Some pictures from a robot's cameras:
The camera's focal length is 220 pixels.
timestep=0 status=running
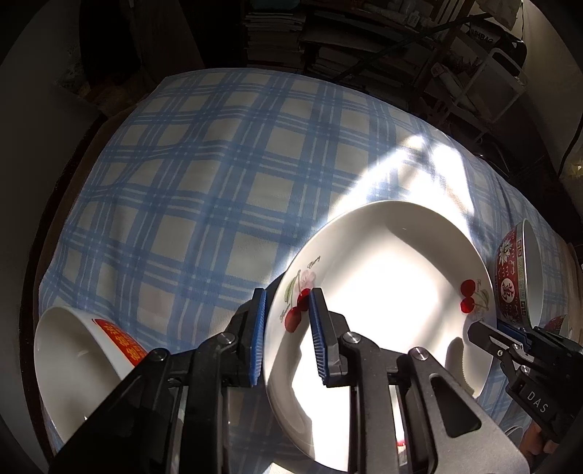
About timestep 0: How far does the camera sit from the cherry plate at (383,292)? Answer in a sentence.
Relative to the camera, the cherry plate at (383,292) sits at a depth of 5.5 inches.

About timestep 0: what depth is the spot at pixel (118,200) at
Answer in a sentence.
The distance between the camera and the spot at pixel (118,200) comes out to 5.9 inches.

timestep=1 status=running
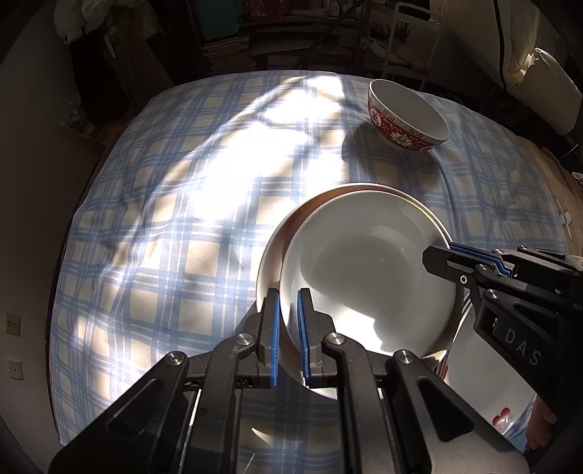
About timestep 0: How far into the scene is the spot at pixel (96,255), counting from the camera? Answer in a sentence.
Relative to the camera, the spot at pixel (96,255) sits at a depth of 5.4 inches.

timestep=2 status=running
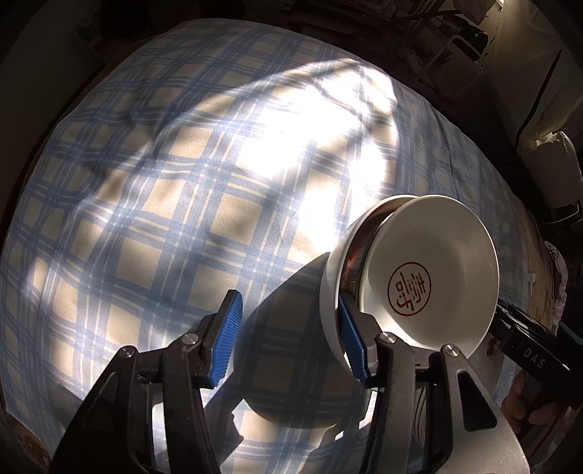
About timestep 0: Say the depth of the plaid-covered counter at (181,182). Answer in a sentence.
Judging by eye, the plaid-covered counter at (181,182) is 6.1 inches from the camera.

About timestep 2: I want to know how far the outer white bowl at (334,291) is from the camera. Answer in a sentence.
The outer white bowl at (334,291) lies at roughly 4.1 inches from the camera.

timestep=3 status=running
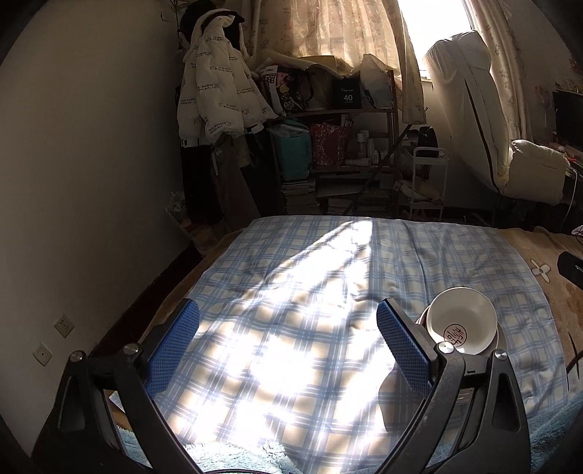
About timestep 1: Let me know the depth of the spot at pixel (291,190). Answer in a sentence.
Judging by eye, the spot at pixel (291,190) is 8.3 inches from the camera.

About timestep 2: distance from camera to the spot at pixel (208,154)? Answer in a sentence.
Measured from the camera, the spot at pixel (208,154) is 6.2 inches away.

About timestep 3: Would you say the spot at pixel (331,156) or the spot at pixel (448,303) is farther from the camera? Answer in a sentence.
Of the spot at pixel (331,156) and the spot at pixel (448,303), the more remote from the camera is the spot at pixel (331,156).

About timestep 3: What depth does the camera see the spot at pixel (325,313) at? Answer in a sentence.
The camera is separated from the spot at pixel (325,313) by 15.2 inches.

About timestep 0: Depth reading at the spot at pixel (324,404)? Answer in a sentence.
Seen from the camera, the spot at pixel (324,404) lies at a depth of 4.3 inches.

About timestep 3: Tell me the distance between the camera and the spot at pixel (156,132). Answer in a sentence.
From the lens, the spot at pixel (156,132) is about 40.5 inches away.

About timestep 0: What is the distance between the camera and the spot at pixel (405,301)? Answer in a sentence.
Seen from the camera, the spot at pixel (405,301) lies at a depth of 5.5 inches.

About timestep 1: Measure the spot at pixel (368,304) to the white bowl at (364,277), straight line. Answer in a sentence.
The Euclidean distance from the spot at pixel (368,304) to the white bowl at (364,277) measures 0.8 inches.

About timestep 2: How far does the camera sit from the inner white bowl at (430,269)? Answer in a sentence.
Judging by eye, the inner white bowl at (430,269) is 5.5 inches from the camera.

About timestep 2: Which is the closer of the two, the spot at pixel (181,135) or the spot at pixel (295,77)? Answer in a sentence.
Between the spot at pixel (295,77) and the spot at pixel (181,135), the nearer to the camera turns out to be the spot at pixel (181,135).

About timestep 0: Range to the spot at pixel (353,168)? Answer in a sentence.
The image puts the spot at pixel (353,168) at a depth of 6.8 inches.

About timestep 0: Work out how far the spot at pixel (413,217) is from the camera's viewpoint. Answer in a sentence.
Seen from the camera, the spot at pixel (413,217) lies at a depth of 5.5 inches.

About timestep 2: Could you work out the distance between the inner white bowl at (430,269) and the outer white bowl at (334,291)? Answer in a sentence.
From the inner white bowl at (430,269) to the outer white bowl at (334,291) it is 3.5 inches.

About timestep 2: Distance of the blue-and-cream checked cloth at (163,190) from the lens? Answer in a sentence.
The blue-and-cream checked cloth at (163,190) has a depth from the camera of 5.6 inches.

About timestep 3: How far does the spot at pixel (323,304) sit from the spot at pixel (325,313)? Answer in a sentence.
The 3D distance between the spot at pixel (325,313) and the spot at pixel (323,304) comes to 0.9 inches.

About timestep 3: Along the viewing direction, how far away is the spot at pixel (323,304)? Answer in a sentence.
The spot at pixel (323,304) is at a depth of 15.9 inches.

